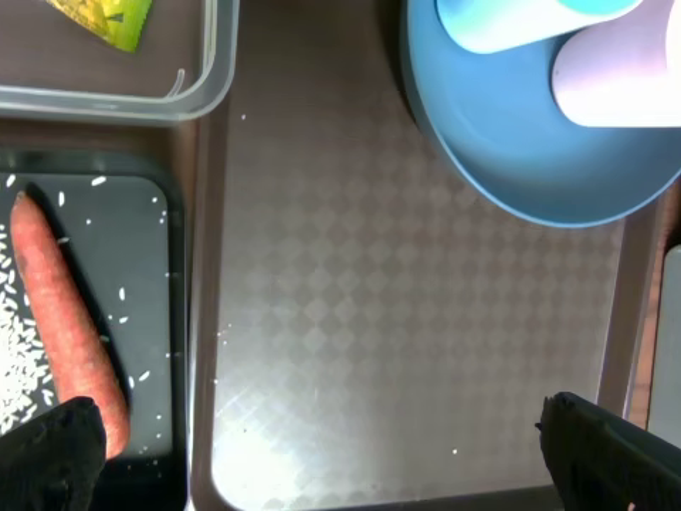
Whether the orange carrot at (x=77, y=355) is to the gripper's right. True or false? False
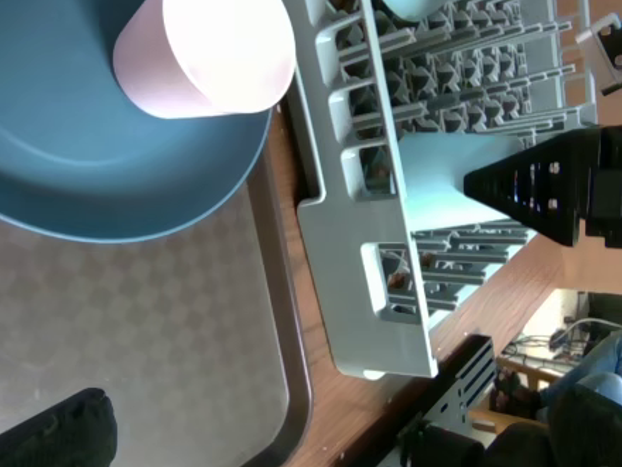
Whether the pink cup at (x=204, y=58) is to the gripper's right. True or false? False
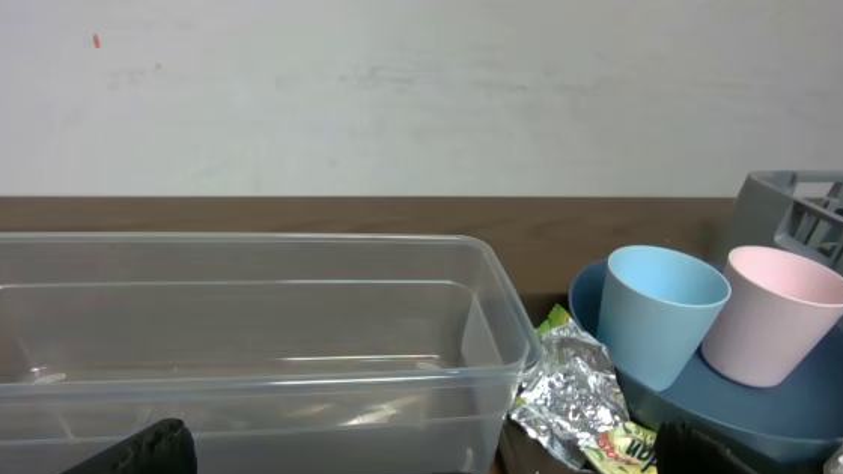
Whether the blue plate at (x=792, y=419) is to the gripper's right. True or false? True
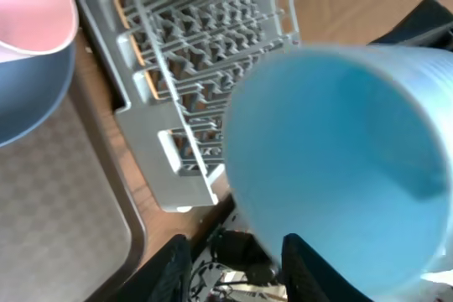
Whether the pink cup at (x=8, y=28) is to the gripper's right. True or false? False
